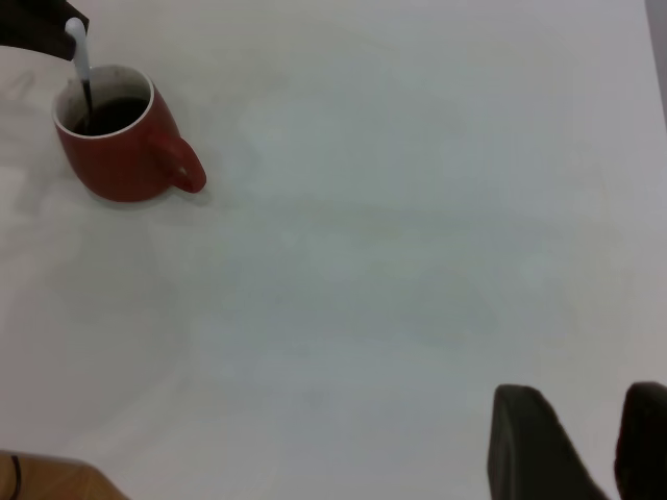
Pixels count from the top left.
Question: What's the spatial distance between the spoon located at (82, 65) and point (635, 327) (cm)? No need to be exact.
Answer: ~49 centimetres

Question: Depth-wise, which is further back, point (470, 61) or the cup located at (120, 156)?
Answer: Point (470, 61)

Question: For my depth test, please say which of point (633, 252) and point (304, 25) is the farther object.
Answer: Point (304, 25)

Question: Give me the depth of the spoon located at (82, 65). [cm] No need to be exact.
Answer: ~51 centimetres

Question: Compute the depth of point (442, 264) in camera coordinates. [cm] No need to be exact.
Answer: ~55 centimetres

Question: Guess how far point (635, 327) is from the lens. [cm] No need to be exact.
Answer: ~53 centimetres

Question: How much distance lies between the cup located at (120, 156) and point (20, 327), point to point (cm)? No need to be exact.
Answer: ~16 centimetres

